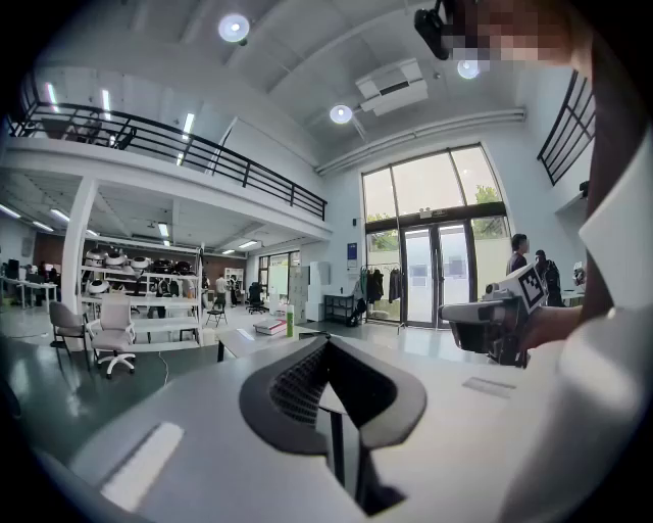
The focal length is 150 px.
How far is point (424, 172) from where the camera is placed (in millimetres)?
3411

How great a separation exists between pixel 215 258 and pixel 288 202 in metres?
4.857

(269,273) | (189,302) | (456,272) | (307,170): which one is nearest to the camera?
(189,302)

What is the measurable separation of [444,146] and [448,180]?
101.7 cm

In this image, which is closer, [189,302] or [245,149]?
[189,302]

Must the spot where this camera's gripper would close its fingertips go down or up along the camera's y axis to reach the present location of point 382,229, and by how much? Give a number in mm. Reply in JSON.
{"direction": "up", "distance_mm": 891}

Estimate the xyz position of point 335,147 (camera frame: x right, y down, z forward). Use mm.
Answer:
(314, -3987, 4719)

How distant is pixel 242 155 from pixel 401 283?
4637 mm

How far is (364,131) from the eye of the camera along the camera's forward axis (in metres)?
3.584

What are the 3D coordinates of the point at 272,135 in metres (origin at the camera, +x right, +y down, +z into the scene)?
(-1.468, -3.440, 3.413)

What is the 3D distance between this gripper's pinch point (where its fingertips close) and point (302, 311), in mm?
4692

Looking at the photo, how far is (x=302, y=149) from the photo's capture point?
423.0 cm

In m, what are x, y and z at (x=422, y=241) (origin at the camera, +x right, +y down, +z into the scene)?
(2.378, -0.457, 3.404)

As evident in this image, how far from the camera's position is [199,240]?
16.488ft

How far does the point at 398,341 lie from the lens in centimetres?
260.1

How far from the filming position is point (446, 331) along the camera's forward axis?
2.763 metres

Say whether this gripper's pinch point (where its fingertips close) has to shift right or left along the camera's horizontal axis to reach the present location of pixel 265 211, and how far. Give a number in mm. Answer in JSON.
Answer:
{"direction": "left", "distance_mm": 1300}

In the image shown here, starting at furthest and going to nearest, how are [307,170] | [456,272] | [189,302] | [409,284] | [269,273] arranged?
[269,273] > [307,170] > [409,284] > [456,272] > [189,302]

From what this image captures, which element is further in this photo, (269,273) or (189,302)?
(269,273)

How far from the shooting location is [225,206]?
7.967ft

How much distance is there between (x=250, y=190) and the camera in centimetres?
272.1

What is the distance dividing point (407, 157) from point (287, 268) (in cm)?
562.0

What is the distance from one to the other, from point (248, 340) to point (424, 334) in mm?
3421

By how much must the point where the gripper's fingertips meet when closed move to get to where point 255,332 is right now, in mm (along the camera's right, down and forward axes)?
(-584, 538, 1009)

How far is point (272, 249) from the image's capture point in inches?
243.65

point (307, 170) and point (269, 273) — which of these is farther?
point (269, 273)

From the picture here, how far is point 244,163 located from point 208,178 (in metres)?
1.143
